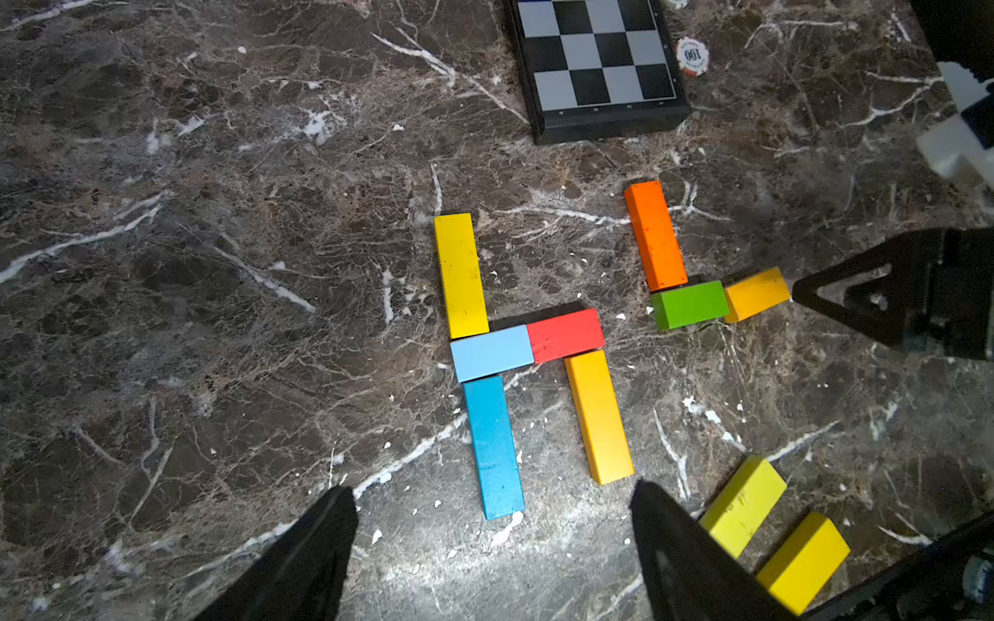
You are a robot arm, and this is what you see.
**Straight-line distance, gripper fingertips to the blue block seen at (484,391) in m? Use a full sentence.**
The distance separating the blue block seen at (484,391) from the fingertips is 0.162 m.

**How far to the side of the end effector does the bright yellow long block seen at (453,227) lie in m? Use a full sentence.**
The lateral offset of the bright yellow long block seen at (453,227) from the gripper fingertips is 0.027 m to the left.

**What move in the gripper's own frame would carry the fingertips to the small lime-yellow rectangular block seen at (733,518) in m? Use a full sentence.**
From the current fingertip position, the small lime-yellow rectangular block seen at (733,518) is reached by moving 0.191 m to the right, 0.177 m down and 0.108 m forward.

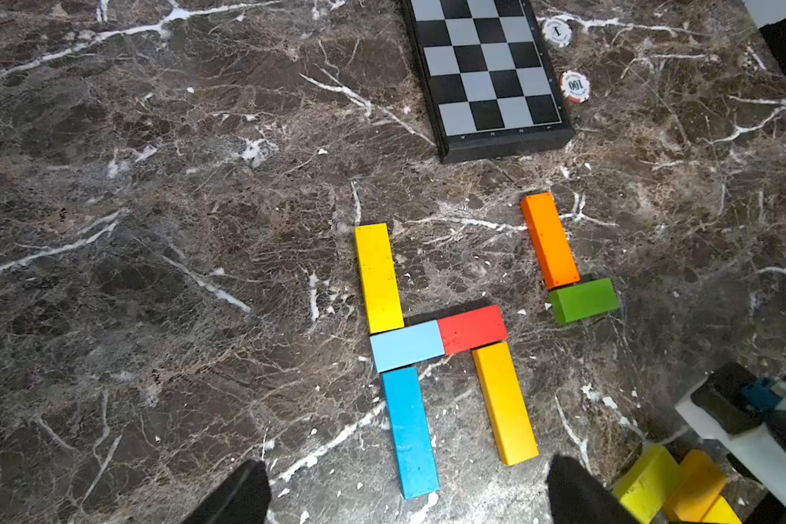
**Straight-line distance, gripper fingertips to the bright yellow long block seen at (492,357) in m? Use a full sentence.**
The distance separating the bright yellow long block seen at (492,357) from the fingertips is 0.222 m.

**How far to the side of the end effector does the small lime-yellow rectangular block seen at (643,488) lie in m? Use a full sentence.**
The lateral offset of the small lime-yellow rectangular block seen at (643,488) from the gripper fingertips is 0.206 m to the right.

